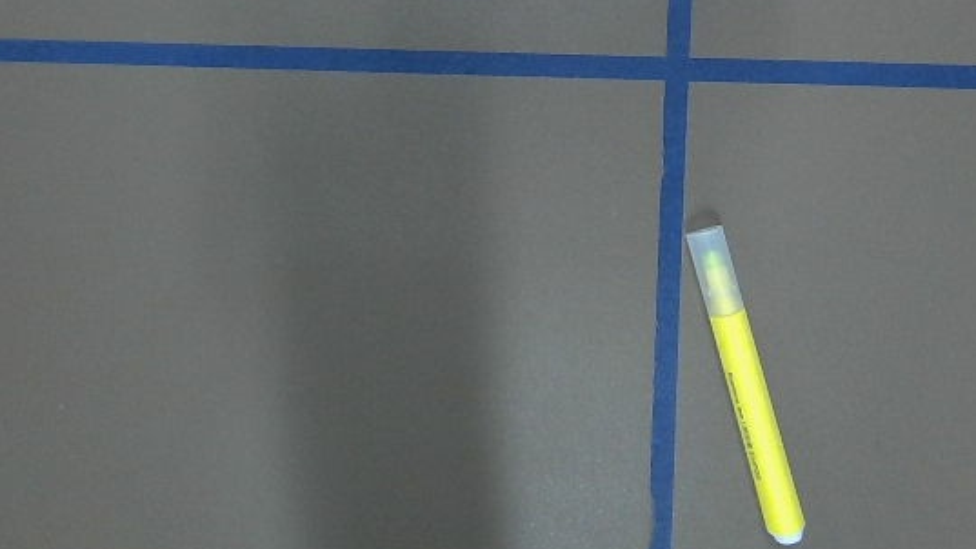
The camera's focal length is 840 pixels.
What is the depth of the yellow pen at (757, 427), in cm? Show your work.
Actual size ≈ 13.7 cm
Edges: (703, 229), (790, 544)
Size in pixels = √((790 - 703)² + (544 - 229)²) = 327 px
Distance = focal length · actual size / size in pixels = 840 · 13.7 / 327 = 35.2 cm
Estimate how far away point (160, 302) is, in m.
0.373
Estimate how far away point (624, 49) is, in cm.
36.1
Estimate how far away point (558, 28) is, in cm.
36.2
